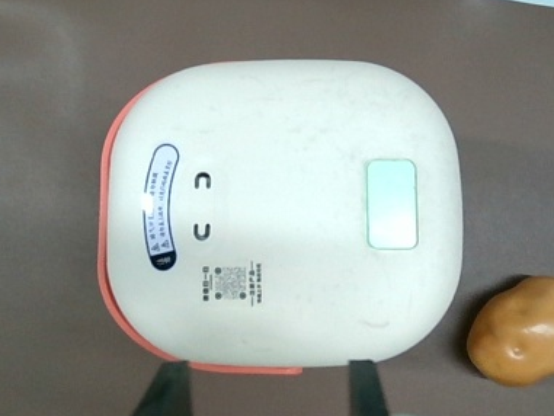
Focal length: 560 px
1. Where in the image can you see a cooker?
(282, 218)
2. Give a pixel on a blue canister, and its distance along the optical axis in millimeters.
I'd need a view that shows the blue canister, and this one doesn't.
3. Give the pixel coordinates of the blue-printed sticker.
(160, 205)
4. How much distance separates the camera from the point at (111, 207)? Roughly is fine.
Approximately 305mm.
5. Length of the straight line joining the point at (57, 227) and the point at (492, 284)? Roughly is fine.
Approximately 369mm.
